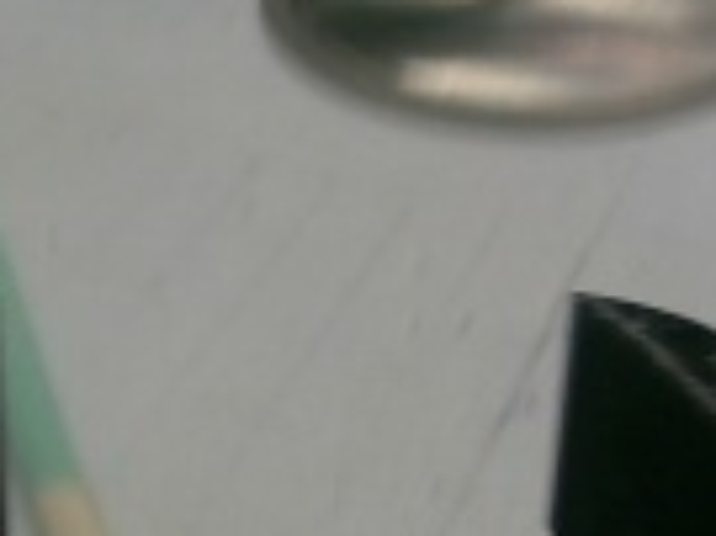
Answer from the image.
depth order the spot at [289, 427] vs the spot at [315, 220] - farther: The spot at [315, 220].
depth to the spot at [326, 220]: 262 mm.
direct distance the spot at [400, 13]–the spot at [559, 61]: 46 mm.
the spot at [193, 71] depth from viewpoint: 311 mm.
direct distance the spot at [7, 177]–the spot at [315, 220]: 78 mm.
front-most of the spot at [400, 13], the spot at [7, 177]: The spot at [7, 177].
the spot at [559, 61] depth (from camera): 299 mm.
